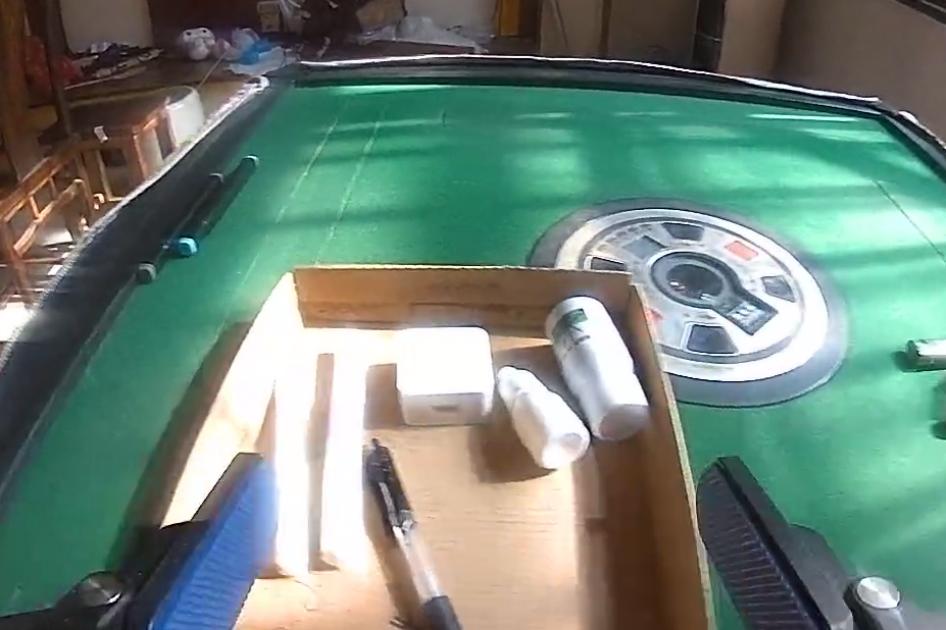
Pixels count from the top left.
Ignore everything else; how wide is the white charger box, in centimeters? 4.9
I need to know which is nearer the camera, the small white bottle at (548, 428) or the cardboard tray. cardboard tray
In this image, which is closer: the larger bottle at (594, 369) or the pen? pen
